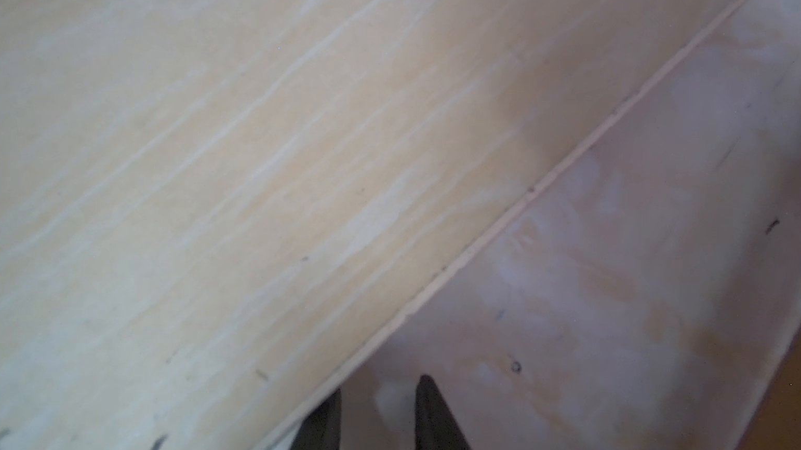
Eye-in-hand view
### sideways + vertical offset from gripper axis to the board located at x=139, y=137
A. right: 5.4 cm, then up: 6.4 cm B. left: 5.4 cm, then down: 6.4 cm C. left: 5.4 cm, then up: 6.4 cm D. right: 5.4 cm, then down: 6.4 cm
C

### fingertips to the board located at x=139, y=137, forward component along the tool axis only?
1.6 cm.

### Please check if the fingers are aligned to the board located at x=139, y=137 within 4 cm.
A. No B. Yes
A

